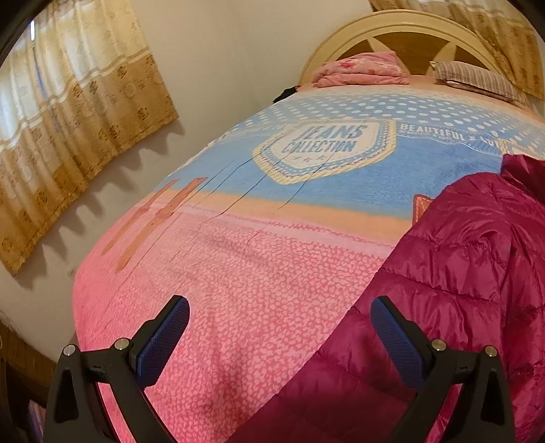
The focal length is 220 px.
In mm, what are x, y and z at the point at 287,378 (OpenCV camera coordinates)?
(11, 117, 134)

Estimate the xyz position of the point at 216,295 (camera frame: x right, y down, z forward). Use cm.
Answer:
(-5.8, 7.6, 21.3)

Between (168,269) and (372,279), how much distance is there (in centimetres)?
24.7

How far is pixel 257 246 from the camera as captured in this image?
25.2 cm

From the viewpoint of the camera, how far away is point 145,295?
24.1 cm

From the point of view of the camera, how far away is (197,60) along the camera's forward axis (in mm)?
1212

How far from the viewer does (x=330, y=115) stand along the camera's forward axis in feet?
1.885

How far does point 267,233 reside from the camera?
26.4 centimetres

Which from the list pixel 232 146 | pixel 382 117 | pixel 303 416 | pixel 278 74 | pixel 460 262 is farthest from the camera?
pixel 278 74

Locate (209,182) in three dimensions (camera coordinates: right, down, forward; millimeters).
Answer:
(-130, -80, 435)

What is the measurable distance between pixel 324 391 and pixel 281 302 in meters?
0.093

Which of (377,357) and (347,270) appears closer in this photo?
(377,357)

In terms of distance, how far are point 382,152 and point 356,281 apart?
0.262 metres

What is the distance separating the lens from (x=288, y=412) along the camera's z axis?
104 mm

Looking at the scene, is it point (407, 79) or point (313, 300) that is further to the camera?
point (407, 79)

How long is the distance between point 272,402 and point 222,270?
15.3 centimetres

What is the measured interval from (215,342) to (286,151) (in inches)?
14.83

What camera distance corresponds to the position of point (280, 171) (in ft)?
1.239

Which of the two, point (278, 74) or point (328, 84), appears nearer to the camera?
point (328, 84)

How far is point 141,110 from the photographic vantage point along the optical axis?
0.986m

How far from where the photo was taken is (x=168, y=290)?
238mm

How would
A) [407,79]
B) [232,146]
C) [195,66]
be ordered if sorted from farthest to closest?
[195,66]
[407,79]
[232,146]

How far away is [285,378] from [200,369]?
76 millimetres
